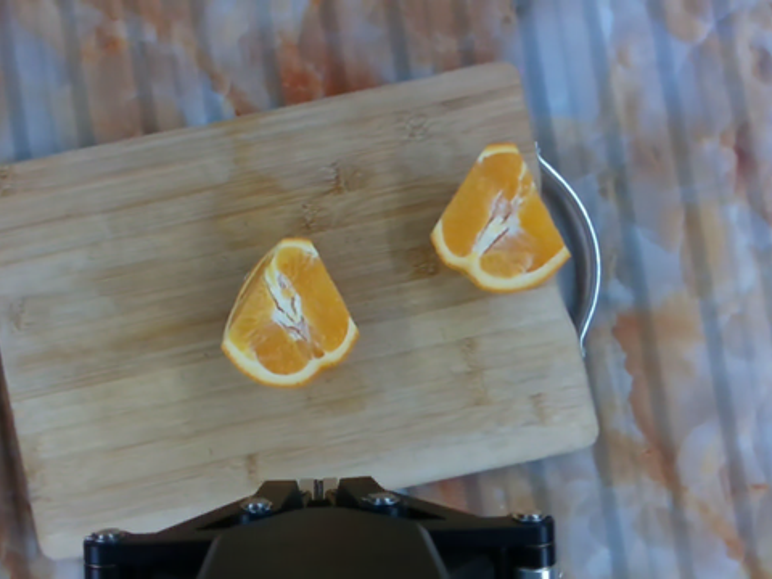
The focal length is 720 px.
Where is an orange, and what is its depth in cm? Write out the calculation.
Position in the image: (290, 332)
Edge pixels: (225, 354), (334, 286)
Size in the image = sqrt((334 - 225)**2 + (354 - 286)**2) = 128 px
True size ~ 7.0 cm
Depth = focal length * true size / size in the image = 720 * 7.0 / 128 = 39.4 cm
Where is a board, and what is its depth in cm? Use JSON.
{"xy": [129, 225], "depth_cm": 43.5}
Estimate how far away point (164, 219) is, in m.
0.435
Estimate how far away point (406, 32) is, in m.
0.453
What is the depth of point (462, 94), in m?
0.435
